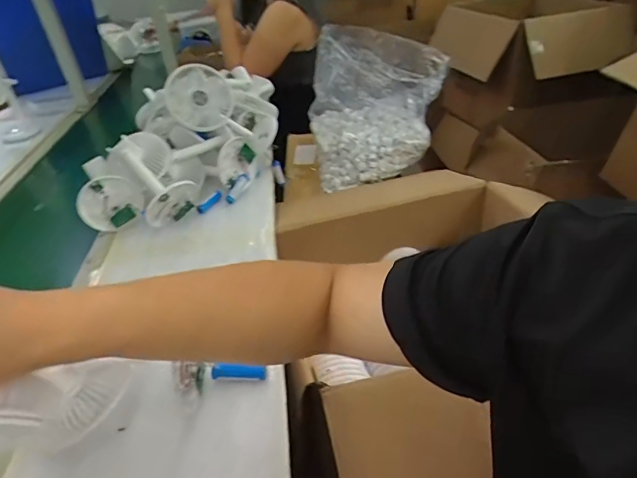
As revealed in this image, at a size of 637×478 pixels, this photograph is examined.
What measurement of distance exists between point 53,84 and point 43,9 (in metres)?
0.26

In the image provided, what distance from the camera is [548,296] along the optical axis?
23.2 cm

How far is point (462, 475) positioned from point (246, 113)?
0.85 meters

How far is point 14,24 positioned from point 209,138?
1061 mm

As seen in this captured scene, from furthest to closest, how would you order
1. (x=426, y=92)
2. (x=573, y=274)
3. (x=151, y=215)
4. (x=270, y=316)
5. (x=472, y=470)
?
(x=426, y=92)
(x=151, y=215)
(x=472, y=470)
(x=270, y=316)
(x=573, y=274)

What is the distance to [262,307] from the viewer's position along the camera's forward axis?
336 mm

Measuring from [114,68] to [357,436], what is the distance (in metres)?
1.96

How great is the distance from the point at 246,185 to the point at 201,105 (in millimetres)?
184

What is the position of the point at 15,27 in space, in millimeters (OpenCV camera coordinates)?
(-1004, -702, 1458)

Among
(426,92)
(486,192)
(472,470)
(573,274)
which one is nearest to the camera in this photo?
(573,274)

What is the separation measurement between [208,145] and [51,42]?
1019 mm

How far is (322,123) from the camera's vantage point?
114.4 centimetres

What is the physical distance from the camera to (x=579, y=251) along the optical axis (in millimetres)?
226

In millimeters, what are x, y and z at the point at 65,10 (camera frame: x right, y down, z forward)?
(-857, -772, 1489)

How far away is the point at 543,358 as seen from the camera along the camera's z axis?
9.05 inches

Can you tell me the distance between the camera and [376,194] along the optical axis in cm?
95.4

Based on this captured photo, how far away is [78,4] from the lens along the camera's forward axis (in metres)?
1.51

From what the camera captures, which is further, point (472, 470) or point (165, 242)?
point (165, 242)

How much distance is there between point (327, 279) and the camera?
0.35 metres

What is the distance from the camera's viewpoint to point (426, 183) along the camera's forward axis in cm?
92.2

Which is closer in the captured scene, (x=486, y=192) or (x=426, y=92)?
(x=486, y=192)

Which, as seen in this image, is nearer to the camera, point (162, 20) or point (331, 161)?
point (331, 161)

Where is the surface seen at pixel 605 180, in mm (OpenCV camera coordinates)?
(754, -154, 1157)
